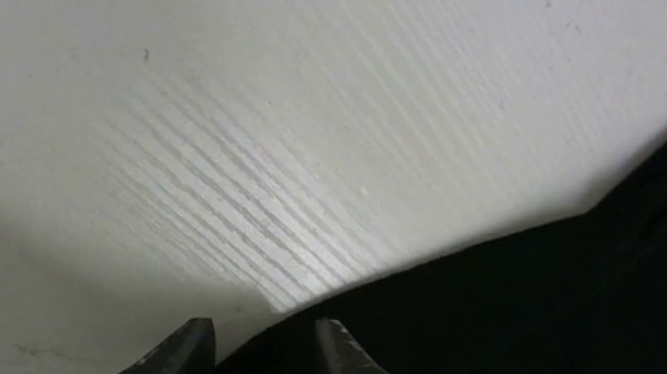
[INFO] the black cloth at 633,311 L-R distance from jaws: Right by 14 centimetres.
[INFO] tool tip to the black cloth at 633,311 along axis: 5 centimetres.
